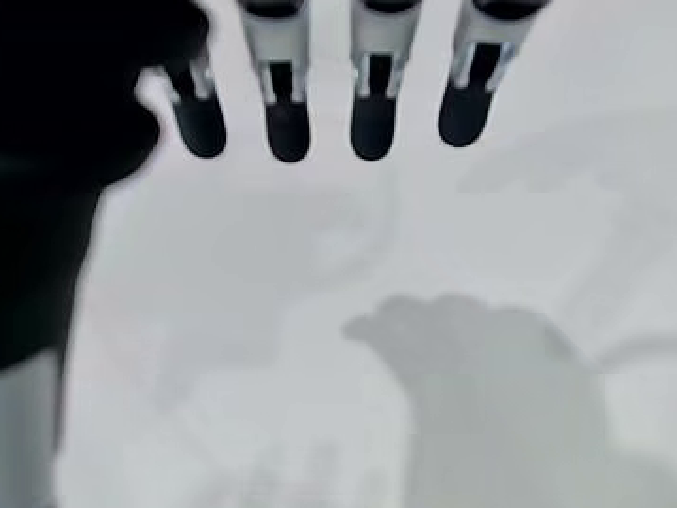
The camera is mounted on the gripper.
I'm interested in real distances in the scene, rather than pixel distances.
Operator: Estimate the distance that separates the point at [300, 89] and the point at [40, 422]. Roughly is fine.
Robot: 4 inches
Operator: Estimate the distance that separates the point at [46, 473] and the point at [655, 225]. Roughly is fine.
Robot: 10 inches
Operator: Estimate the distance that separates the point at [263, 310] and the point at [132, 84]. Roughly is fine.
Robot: 9 inches
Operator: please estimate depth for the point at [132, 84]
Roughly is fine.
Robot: 2 inches
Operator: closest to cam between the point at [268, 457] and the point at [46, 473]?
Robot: The point at [46, 473]
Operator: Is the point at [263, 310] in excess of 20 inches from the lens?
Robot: No
